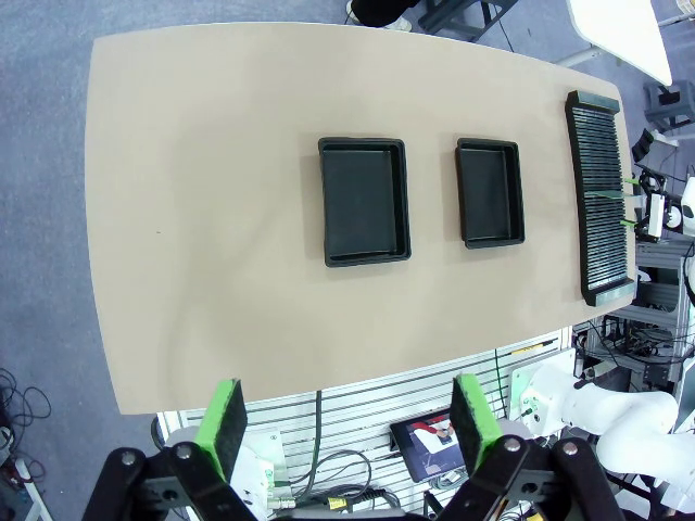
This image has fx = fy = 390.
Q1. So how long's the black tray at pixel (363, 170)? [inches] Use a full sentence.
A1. A ruler laid along the black tray at pixel (363, 170) would read about 7.4 inches.

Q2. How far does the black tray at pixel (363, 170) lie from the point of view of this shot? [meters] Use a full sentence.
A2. The distance from the camera to the black tray at pixel (363, 170) is 0.601 meters.

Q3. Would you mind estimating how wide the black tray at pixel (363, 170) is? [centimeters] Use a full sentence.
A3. The width across the black tray at pixel (363, 170) works out to 12.9 centimeters.

